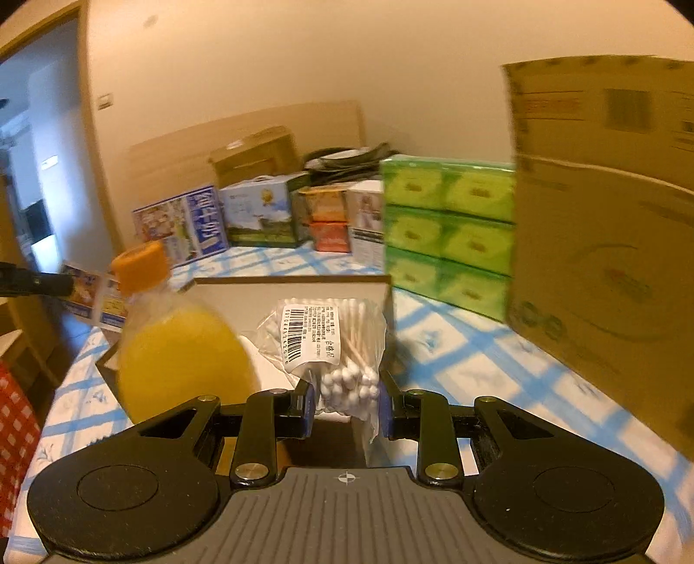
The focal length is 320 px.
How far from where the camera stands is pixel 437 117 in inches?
46.59

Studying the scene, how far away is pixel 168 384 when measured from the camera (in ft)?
0.469

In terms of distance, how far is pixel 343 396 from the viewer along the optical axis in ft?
0.456

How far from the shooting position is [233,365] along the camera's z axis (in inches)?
6.53

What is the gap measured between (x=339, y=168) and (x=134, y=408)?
146.6 cm

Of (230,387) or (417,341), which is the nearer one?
(230,387)

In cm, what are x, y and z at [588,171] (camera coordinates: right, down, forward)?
(26.8, -14.2, 26.3)

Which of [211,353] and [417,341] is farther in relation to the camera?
[417,341]

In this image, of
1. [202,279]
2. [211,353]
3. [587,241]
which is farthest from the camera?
[202,279]

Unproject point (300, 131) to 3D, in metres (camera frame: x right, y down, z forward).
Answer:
(-0.264, -0.956, 1.666)

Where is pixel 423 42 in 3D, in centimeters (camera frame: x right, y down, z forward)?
(32.6, -109.0, 102.7)

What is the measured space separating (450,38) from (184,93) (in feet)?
4.533

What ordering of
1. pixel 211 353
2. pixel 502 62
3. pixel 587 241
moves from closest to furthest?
1. pixel 211 353
2. pixel 587 241
3. pixel 502 62

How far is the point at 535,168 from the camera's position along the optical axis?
340 mm

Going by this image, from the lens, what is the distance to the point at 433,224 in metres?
0.540

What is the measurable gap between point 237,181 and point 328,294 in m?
1.211

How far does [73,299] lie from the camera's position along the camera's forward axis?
205mm

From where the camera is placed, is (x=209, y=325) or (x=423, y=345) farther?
(x=423, y=345)

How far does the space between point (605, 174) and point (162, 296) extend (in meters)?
0.405

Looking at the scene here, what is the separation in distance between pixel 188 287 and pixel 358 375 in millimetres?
466

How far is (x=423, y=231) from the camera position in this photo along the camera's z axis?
559 mm

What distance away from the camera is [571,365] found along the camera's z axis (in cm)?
36.5

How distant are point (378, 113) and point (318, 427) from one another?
69.17 inches
